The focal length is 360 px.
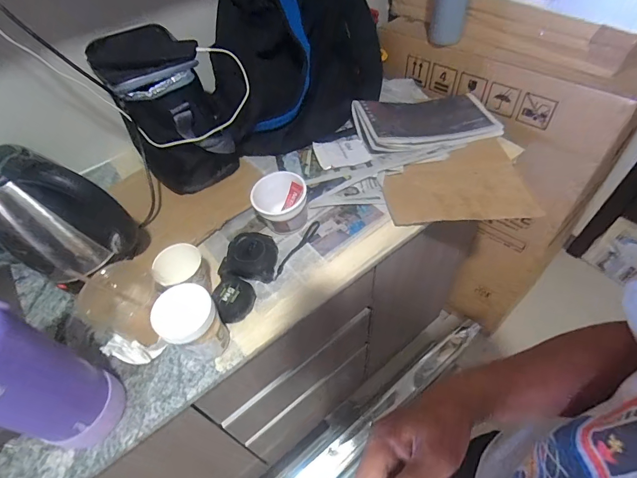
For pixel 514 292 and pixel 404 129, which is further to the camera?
pixel 514 292

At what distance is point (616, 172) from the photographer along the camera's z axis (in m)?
1.299

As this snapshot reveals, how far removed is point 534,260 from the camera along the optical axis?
3.758ft

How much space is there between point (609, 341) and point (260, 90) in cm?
72.2

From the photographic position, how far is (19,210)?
1.649 feet

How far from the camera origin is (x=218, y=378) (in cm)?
51.9

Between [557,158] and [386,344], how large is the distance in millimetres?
867

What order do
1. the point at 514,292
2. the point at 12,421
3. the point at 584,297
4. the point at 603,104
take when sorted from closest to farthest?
1. the point at 12,421
2. the point at 603,104
3. the point at 514,292
4. the point at 584,297

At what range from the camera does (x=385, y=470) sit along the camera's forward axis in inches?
11.93

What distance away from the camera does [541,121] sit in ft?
2.655

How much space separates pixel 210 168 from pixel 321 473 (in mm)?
1056

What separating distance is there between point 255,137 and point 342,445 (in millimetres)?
1078

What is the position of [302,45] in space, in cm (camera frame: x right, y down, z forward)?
(-3.1, -38.6, 72.8)

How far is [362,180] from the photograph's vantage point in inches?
28.02

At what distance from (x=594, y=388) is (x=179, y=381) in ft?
1.620

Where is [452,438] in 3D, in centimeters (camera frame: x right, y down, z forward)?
(11.3, 16.7, 30.6)

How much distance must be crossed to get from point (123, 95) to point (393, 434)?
0.580 metres

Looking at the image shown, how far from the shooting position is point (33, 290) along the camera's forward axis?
64.2cm

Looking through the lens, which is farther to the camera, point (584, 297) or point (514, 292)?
point (584, 297)

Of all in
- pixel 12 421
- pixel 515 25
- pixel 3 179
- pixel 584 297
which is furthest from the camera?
pixel 584 297

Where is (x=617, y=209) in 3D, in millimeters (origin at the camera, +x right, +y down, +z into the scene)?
(1159, -113, 1412)

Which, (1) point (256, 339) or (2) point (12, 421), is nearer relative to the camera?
(2) point (12, 421)

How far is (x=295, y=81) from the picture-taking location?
2.501 feet
